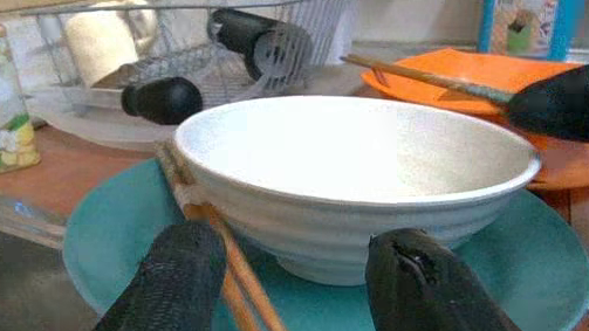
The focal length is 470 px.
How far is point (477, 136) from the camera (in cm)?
23.9
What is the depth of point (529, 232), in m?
0.22
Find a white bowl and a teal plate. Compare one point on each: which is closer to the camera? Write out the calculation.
White bowl: pixel (310, 176), depth ~ 28.4 cm
Teal plate: pixel (529, 259), depth ~ 20.8 cm
Depths: 20.8 < 28.4
Closer to the camera: teal plate
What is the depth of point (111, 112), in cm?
47.8
